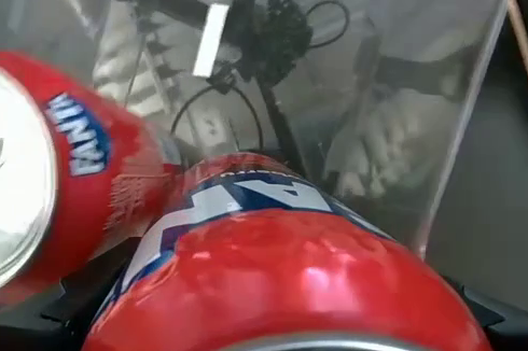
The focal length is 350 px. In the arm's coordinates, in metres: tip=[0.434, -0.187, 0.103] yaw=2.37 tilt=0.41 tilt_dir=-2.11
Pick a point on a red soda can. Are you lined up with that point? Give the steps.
Red soda can: at (271, 295)
Where the gripper would land: (250, 258)
Error right in the picture: about 0.004 m
Error up in the picture: about 0.001 m
Picture right, in the arm's axes = (cos(yaw), sin(yaw)) = (cos(2.37), sin(2.37)) = (-0.717, 0.697)
Picture up, in the arm's axes = (-sin(yaw), cos(yaw)) = (-0.697, -0.717)
Move = error right * picture right + error up * picture up = 0.004 * (-0.717, 0.697) + 0.001 * (-0.697, -0.717) = (-0.004, 0.002) m
Target = tip + move = (0.434, -0.187) + (-0.004, 0.002) = (0.430, -0.185) m
Length of the move = sqrt((-0.004)^2 + 0.002^2) = 0.004 m
Lined up (within 0.02 m)? 0.004 < 0.02, so yes
